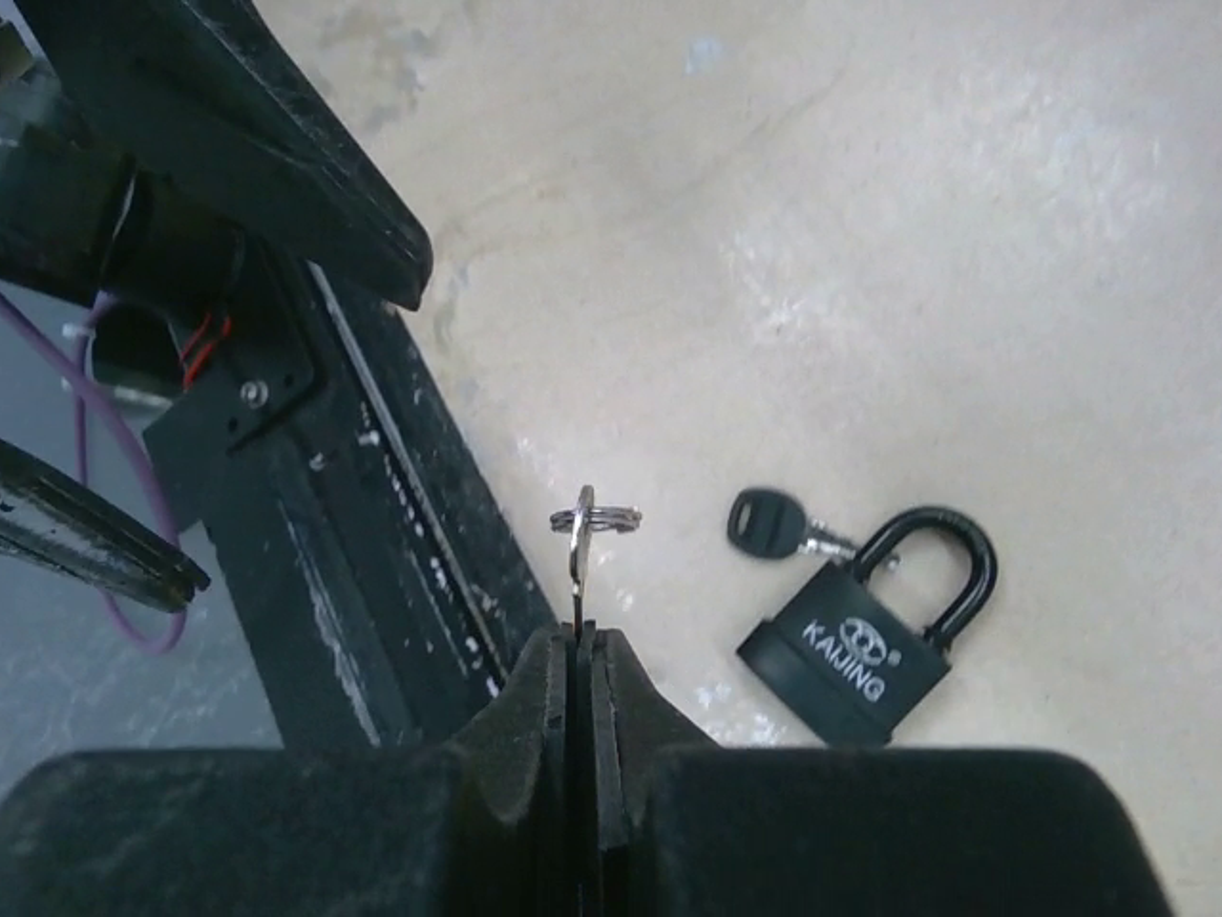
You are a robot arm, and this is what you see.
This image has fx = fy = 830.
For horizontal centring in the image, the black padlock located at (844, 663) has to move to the left.
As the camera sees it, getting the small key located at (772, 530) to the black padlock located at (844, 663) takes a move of 1.6 centimeters right, 4.2 centimeters down and 3.6 centimeters back.
